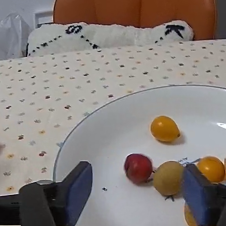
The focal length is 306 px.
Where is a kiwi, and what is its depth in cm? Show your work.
Position in the image: (168, 177)
Edge pixels: (165, 196), (170, 160)
Apparent size = sqrt((170 - 165)^2 + (196 - 160)^2) = 36 px
Actual size: about 2.9 cm
Distance from the camera = focal length * actual size / apparent size = 306 * 2.9 / 36 = 24.6 cm
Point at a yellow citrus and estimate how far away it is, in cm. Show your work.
Position in the image: (164, 129)
Edge pixels: (155, 118), (174, 142)
Apparent size = sqrt((174 - 155)^2 + (142 - 118)^2) = 31 px
Actual size: about 2.9 cm
Distance from the camera = focal length * actual size / apparent size = 306 * 2.9 / 31 = 28.6 cm
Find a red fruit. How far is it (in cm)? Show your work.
Position in the image: (138, 167)
Edge pixels: (138, 153), (138, 184)
Apparent size = 184 - 153 = 31 px
Actual size: about 2.6 cm
Distance from the camera = focal length * actual size / apparent size = 306 * 2.6 / 31 = 25.7 cm
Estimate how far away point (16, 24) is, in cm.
152.0
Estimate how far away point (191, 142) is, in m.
0.285
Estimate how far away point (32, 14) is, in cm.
171.2
